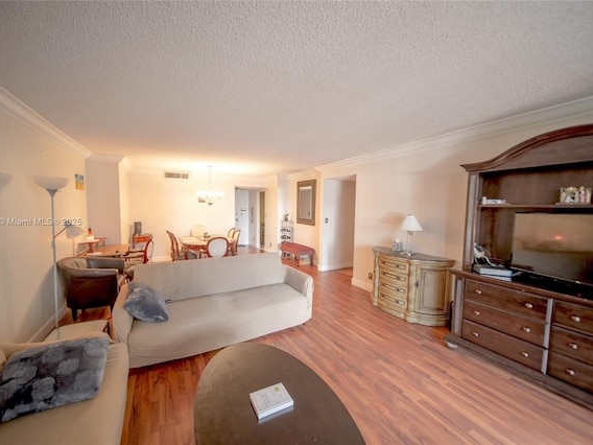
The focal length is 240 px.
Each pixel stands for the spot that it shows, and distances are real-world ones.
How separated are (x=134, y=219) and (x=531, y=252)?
23.8ft

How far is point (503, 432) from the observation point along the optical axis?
1694 mm

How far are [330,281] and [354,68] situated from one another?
3.93 meters

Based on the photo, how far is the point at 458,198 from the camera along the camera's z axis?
124 inches

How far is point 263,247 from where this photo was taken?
26.8 ft

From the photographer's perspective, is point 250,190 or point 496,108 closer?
point 496,108

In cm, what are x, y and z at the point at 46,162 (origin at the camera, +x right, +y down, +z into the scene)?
(-305, -73, 267)

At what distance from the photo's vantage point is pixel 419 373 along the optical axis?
2244 mm

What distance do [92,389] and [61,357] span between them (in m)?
0.28

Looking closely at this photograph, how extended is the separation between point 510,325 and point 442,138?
2.24 meters

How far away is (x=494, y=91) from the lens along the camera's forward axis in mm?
2033

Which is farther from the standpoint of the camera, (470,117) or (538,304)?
(470,117)

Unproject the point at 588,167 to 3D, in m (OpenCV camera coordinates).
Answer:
(2.57, -0.49, 2.28)

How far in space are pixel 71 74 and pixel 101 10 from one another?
88 cm

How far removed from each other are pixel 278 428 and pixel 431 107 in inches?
108

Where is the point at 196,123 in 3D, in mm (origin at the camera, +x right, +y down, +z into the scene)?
(-1175, -1146, 2669)

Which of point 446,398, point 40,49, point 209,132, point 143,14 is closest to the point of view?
point 143,14

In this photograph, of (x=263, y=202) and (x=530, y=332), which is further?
(x=263, y=202)

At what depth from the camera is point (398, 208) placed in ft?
12.7

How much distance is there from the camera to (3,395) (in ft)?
3.44

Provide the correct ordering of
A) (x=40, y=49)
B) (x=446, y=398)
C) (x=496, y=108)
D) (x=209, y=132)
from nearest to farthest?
(x=40, y=49) < (x=446, y=398) < (x=496, y=108) < (x=209, y=132)

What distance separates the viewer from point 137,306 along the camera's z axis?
78.9 inches

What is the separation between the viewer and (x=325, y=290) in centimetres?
430
